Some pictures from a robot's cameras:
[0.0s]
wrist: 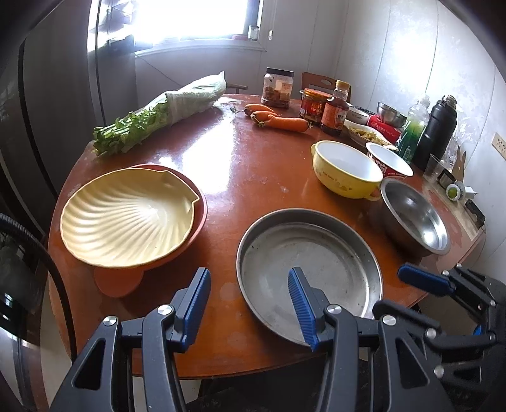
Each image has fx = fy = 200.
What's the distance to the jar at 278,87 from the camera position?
513 millimeters
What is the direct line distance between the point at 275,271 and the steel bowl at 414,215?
270 millimeters
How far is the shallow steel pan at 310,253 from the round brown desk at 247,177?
136 millimeters
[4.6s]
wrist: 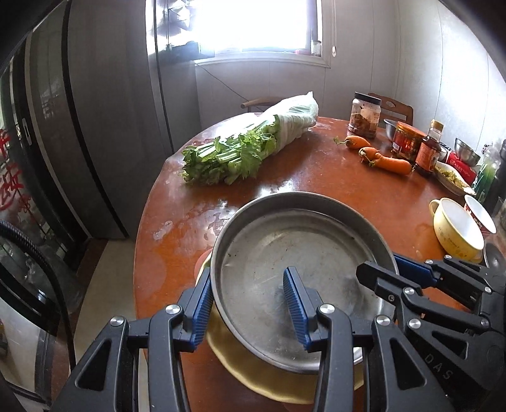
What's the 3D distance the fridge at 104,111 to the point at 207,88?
733 millimeters
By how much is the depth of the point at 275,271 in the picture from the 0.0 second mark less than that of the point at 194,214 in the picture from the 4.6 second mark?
68 millimeters
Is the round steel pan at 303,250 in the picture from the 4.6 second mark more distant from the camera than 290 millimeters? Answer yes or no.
No
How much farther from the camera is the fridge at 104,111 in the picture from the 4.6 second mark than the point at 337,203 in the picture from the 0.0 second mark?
302 millimeters
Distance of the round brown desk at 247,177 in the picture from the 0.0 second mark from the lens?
263 millimeters
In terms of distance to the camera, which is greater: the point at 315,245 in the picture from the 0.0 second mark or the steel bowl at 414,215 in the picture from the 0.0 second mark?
The steel bowl at 414,215 in the picture from the 0.0 second mark
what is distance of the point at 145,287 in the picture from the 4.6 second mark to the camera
163 millimeters
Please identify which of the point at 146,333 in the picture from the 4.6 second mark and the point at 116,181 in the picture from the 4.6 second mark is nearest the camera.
The point at 146,333 in the picture from the 4.6 second mark
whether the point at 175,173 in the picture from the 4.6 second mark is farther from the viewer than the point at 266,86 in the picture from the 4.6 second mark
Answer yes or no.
No
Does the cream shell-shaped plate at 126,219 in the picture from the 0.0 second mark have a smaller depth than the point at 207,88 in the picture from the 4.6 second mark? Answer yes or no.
Yes
